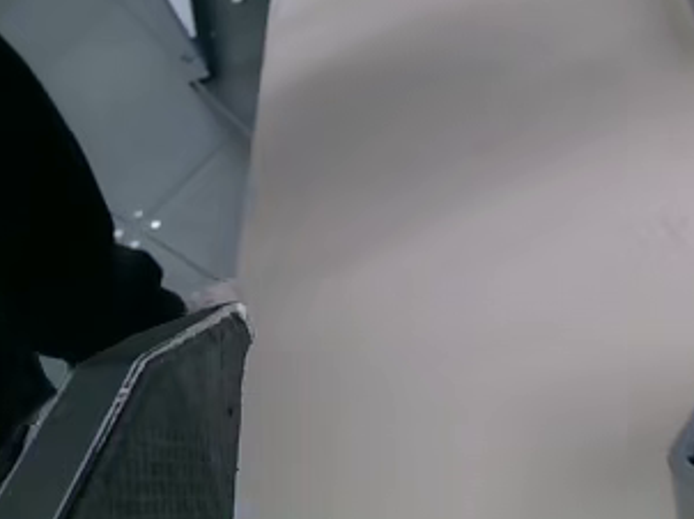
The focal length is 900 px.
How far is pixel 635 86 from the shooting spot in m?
0.284

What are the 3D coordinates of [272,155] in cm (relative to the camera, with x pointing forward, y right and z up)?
(30.9, -2.4, 3.5)

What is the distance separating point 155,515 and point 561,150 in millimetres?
221

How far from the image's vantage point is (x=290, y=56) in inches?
13.28

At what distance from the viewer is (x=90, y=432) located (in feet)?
0.242

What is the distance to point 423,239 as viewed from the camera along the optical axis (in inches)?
10.58

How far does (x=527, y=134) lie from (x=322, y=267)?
0.077m

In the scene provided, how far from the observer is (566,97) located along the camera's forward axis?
0.288 m

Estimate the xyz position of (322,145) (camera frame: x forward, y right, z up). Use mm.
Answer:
(304, -7, 38)

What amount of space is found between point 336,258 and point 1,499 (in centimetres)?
20.6

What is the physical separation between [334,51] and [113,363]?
263mm

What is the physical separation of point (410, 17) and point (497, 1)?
33mm

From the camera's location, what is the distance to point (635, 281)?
0.240 m

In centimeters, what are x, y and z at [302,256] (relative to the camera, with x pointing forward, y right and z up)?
(27.8, -1.3, 0.1)

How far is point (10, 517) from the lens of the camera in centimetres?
6.8

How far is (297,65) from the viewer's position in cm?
33.2

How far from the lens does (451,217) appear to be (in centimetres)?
27.1
